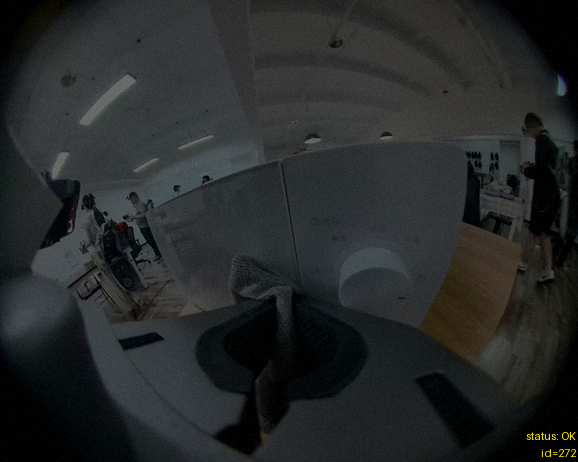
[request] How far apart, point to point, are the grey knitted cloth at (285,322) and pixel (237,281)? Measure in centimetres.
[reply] 4.9 cm.
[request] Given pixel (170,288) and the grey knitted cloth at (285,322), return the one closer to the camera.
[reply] The grey knitted cloth at (285,322).
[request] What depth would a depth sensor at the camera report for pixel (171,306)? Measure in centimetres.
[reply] 124.4 cm.
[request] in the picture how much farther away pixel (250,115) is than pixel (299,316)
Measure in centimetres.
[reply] 164.5 cm.
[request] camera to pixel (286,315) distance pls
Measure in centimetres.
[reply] 7.9 cm.
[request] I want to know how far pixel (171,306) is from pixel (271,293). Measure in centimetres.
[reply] 202.7 cm.
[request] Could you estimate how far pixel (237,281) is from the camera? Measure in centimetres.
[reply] 10.1 cm.
